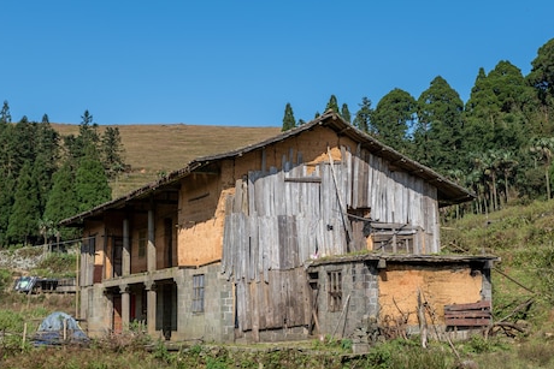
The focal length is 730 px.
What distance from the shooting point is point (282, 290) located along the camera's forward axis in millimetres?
22795

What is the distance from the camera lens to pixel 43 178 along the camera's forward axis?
68.5m

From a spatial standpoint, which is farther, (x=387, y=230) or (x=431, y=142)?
(x=431, y=142)

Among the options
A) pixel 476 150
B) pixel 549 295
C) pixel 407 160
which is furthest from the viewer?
pixel 476 150

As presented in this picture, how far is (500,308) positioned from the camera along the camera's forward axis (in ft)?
81.0

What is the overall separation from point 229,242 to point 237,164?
2522 mm

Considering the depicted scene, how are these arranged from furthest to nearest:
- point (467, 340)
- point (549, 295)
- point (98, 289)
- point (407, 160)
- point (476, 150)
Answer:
point (476, 150), point (98, 289), point (407, 160), point (467, 340), point (549, 295)

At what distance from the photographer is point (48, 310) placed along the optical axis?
38.4m

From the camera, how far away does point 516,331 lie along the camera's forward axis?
71.4 feet

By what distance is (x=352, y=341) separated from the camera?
1912 centimetres

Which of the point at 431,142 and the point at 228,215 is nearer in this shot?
the point at 228,215

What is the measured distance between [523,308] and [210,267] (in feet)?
33.8

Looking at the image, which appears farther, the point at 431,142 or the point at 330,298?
the point at 431,142

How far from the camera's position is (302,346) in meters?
19.1

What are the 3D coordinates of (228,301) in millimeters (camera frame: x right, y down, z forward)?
(-1484, 3556, 22140)

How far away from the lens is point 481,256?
864 inches

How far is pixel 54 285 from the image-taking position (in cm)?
4990

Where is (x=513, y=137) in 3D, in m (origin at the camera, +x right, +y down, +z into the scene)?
(22.44, -4.45, 68.64)

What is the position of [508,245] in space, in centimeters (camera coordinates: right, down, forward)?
(1274, 338, 3980)

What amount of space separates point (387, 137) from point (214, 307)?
2309 inches

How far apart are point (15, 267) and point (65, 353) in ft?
136

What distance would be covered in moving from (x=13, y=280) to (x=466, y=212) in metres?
37.5

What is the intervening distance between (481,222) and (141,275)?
92.8 ft
